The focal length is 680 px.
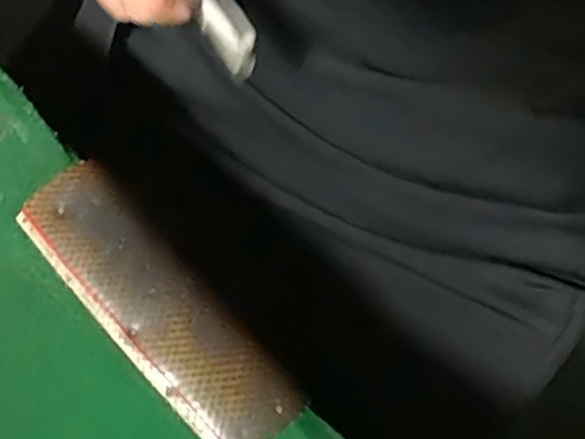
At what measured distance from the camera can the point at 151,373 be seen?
22.8 centimetres

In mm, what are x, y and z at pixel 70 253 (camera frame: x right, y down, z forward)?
(-79, 12, 232)

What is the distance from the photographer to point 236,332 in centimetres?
23.8

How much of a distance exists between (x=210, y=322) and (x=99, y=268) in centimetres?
4.3

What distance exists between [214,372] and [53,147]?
102mm

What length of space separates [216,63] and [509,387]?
10.00 inches

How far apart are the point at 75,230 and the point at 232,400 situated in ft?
0.264

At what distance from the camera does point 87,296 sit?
230 mm

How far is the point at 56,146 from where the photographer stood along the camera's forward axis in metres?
0.246

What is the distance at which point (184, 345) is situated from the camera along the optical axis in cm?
23.0

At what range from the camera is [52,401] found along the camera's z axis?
22.2cm

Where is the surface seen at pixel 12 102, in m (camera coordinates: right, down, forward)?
(-0.108, -0.045, 0.248)

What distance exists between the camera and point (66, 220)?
235mm

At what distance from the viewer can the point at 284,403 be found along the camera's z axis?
0.760 feet

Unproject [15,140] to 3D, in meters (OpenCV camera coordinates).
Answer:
(-0.105, -0.030, 0.244)

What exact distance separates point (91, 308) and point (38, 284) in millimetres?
22

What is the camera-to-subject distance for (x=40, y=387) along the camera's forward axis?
0.730ft
